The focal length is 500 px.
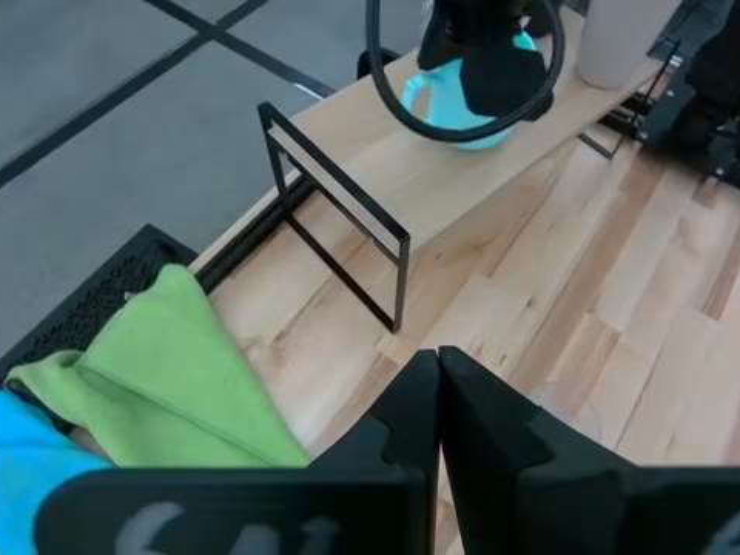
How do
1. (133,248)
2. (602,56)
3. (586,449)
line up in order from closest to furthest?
(586,449)
(602,56)
(133,248)

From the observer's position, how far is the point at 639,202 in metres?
0.644

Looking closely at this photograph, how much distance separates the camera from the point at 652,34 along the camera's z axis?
0.471m

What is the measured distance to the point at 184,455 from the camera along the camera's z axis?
47.8 cm

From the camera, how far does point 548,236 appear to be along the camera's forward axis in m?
0.616

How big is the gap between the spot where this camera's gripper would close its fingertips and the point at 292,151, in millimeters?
400

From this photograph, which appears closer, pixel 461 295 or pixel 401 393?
pixel 401 393

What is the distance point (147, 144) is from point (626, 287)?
1748 mm

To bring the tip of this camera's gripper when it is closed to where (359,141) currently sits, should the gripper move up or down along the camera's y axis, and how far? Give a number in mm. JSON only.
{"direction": "up", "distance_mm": 153}

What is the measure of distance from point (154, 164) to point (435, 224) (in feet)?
5.301

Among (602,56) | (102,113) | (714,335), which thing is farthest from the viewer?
(102,113)

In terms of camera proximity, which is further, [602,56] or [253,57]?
[253,57]

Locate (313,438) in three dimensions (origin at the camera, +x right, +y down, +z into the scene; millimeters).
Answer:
(-55, 160, 494)

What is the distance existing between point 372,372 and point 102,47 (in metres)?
2.196

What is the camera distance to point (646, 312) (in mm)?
565

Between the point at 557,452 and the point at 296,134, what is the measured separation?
1.403 feet

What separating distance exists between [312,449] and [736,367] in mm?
468

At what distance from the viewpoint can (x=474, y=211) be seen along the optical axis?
0.458m

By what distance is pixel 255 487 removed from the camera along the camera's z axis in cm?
3.5

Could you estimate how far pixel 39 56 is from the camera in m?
2.076

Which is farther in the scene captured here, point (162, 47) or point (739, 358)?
point (162, 47)

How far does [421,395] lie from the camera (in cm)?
7.8

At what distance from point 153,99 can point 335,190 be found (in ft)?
5.924

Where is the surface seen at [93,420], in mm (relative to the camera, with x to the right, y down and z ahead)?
(-255, 132, 466)

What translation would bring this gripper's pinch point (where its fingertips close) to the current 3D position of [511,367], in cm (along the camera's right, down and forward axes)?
(13.8, 7.7, 42.2)

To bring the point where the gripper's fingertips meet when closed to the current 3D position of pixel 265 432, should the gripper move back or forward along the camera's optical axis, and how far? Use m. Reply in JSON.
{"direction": "forward", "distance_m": 0.380}

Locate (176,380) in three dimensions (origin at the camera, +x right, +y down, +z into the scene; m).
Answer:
(-0.195, 0.104, 0.509)
